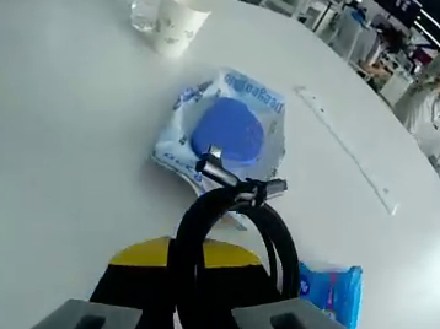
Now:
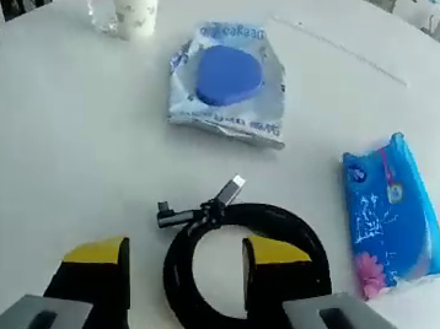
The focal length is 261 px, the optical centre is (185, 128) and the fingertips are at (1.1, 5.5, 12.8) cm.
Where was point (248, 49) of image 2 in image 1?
[261, 117]
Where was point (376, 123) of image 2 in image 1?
[344, 242]
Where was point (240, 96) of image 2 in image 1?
[229, 162]
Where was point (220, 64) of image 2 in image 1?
[226, 120]
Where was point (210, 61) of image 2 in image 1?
[218, 113]
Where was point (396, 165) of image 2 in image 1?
[341, 294]
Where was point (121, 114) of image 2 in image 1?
[109, 125]
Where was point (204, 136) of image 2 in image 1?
[177, 190]
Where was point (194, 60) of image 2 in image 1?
[206, 103]
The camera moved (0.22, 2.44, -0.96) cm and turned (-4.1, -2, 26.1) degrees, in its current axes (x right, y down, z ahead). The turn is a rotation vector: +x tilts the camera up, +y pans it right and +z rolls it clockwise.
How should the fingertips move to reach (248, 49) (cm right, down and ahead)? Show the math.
Match in image 1: (261, 117)
Lens distortion: too large to triangulate
Estimated depth ≈ 32.4 cm
Right of the camera ≈ 8.2 cm
Down from the camera ≈ -10.3 cm
Offset = (right, down, depth) − fingertips = (8.2, -10.3, 32.4) − (1.1, 5.5, 12.8) = (7.1, -15.8, 19.6) cm
Would closing now pinch that exact spot? no
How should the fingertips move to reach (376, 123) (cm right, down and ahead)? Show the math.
Match in image 1: (344, 242)
Lens distortion: too large to triangulate
Estimated depth ≈ 25.0 cm
Right of the camera ≈ 22.7 cm
Down from the camera ≈ -0.6 cm
Offset = (right, down, depth) − fingertips = (22.7, -0.6, 25.0) − (1.1, 5.5, 12.8) = (21.6, -6.1, 12.2) cm
Would closing now pinch that exact spot? no
